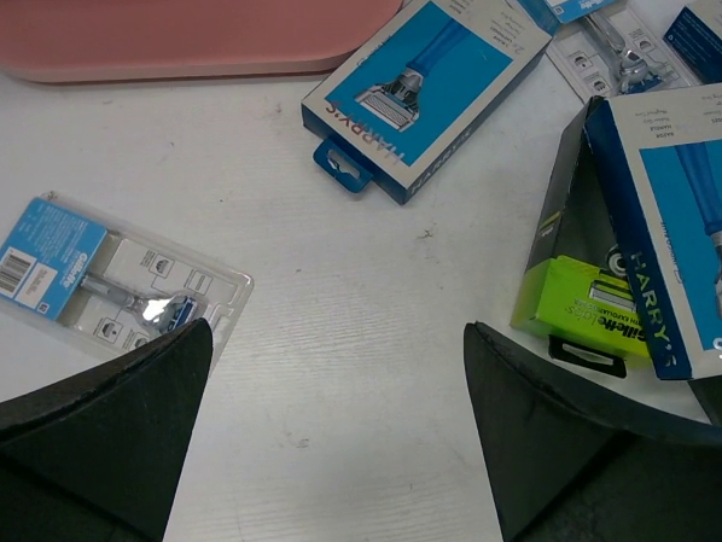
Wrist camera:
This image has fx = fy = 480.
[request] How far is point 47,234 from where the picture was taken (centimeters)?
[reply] 35.7 centimeters
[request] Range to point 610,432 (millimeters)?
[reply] 66 millimeters
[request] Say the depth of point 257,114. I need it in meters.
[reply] 0.410 meters
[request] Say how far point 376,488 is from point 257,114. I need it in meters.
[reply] 0.316 meters
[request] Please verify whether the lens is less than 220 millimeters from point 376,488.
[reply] nope
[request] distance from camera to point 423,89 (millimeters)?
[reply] 380 millimeters
